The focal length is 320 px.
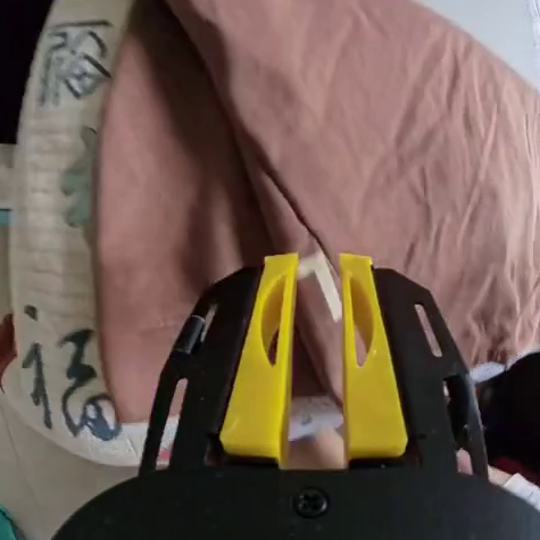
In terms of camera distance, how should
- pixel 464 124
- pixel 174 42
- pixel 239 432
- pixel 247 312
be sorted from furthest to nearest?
pixel 464 124
pixel 174 42
pixel 247 312
pixel 239 432

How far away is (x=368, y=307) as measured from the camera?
0.094 metres

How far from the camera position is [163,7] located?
0.154 metres

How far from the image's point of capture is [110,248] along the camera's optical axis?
0.526 feet

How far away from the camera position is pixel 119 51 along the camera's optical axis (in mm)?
153

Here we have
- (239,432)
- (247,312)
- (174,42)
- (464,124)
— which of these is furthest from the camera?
(464,124)

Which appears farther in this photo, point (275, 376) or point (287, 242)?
point (287, 242)

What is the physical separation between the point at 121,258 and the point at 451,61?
300 mm

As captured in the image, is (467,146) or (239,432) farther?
(467,146)

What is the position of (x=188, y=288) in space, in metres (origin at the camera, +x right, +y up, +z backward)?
(-0.047, -0.010, -0.180)

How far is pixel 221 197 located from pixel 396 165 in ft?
0.419

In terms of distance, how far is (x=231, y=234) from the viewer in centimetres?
18.1

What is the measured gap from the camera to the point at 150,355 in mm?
171

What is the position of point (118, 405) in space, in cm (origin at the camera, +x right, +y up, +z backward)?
(-8.7, -7.6, -16.3)

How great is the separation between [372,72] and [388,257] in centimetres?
13.8

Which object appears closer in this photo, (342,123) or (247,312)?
(247,312)

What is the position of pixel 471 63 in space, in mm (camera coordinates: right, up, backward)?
(182, 195, -218)

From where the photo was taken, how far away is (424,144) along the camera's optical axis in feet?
0.697

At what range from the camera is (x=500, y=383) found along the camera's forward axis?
3.194ft

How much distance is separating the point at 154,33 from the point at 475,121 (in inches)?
10.53

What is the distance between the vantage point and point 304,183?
0.607ft

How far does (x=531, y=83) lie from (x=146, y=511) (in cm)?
53.5

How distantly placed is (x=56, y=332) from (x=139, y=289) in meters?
0.067
